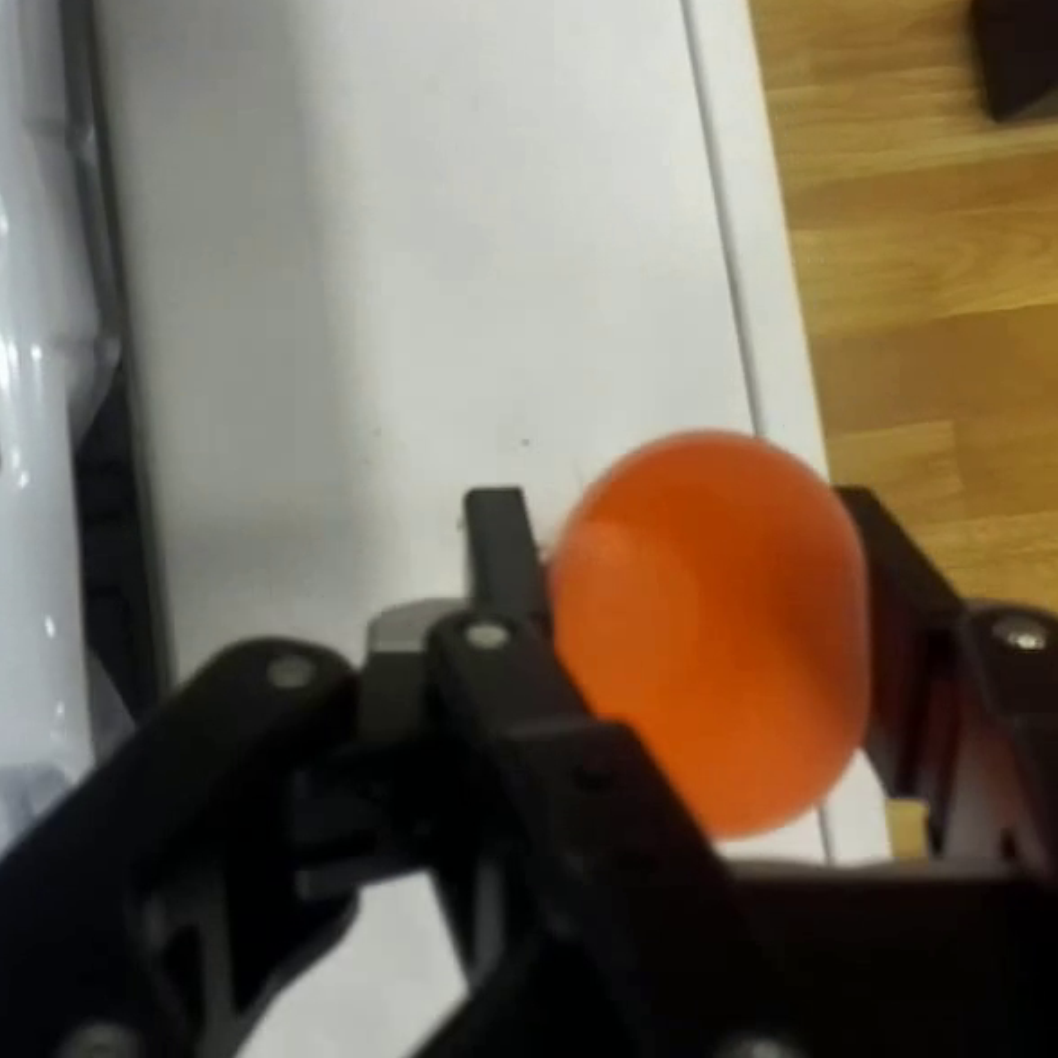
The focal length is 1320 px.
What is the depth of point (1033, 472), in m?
0.336
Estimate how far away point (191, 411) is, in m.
0.238
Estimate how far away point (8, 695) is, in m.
0.179
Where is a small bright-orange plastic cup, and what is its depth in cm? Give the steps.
Pixel: (706, 556)
Endpoints: (601, 479), (853, 751)
Size in the image = √((853 − 601)² + (751 − 479)²) = 371 px
Actual size ≈ 4.3 cm
Distance = focal length × actual size / size in the image = 1320 × 4.3 / 371 = 15.3 cm
